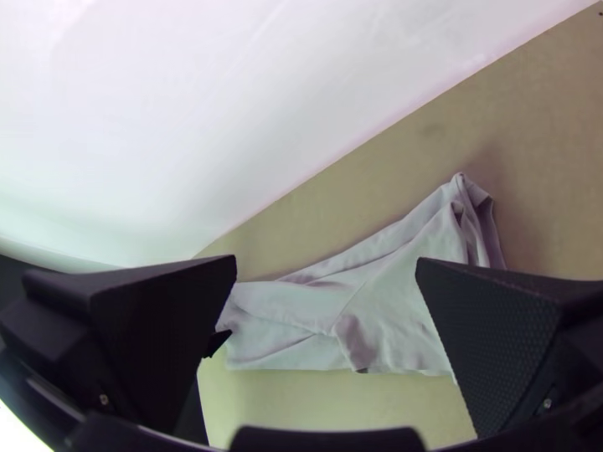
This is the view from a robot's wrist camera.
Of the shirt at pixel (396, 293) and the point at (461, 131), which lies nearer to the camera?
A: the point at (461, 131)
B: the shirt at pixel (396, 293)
A
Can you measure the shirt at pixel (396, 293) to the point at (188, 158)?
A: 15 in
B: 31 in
A
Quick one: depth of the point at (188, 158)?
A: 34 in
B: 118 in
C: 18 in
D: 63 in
C
